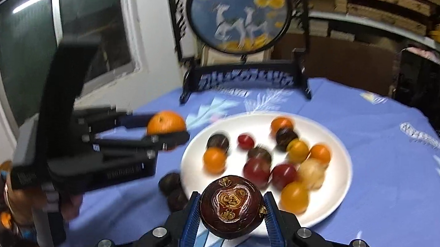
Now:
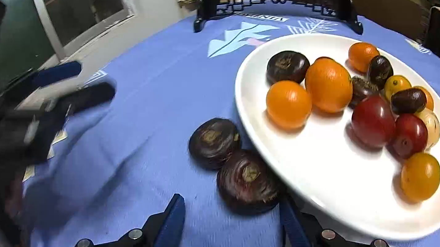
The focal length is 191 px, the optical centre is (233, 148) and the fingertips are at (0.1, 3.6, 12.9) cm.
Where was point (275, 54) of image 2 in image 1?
[211, 134]
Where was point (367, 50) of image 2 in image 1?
[281, 123]
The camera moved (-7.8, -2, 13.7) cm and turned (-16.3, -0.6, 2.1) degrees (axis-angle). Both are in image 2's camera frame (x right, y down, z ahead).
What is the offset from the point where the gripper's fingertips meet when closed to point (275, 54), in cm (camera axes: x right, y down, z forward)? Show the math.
In image 1: (211, 134)
Lens distortion: too large to triangulate
Estimated depth ≈ 17.1 cm
Right of the camera ≈ 4.3 cm
Down from the camera ≈ -9.5 cm
Offset = (right, down, depth) − fingertips = (4.3, -9.5, 17.1) − (0.1, 3.6, 12.9) = (4.2, -13.1, 4.2) cm
If I closed now, would that point be between the fingertips? no
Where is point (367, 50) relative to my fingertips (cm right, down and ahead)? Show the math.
In image 1: (281, 123)
Lens distortion: too large to triangulate
Estimated depth ≈ 16.4 cm
Right of the camera ≈ 16.3 cm
Down from the camera ≈ -12.0 cm
Offset = (right, down, depth) − fingertips = (16.3, -12.0, 16.4) − (0.1, 3.6, 12.9) = (16.2, -15.6, 3.5) cm
If I closed now, would that point be between the fingertips? no
